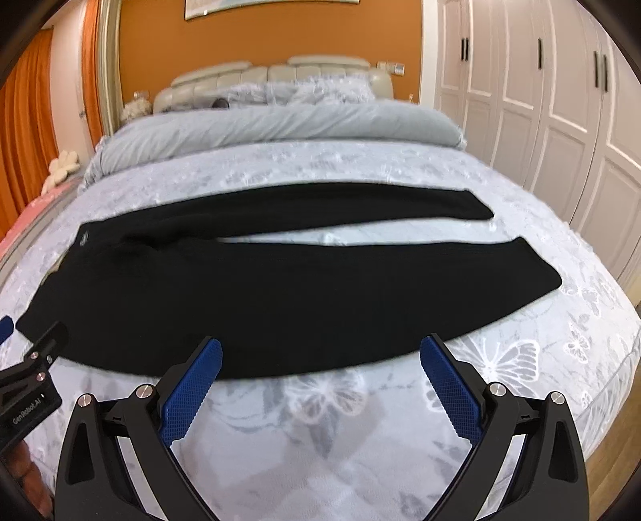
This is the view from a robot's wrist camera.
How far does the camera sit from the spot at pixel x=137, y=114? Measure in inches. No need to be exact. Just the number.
52
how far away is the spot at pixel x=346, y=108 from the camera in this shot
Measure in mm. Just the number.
814
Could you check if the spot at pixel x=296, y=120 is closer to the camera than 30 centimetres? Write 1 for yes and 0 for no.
0
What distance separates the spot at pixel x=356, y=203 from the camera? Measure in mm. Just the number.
405
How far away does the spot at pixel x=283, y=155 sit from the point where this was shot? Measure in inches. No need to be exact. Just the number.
26
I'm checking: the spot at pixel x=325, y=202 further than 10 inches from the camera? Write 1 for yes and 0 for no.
1
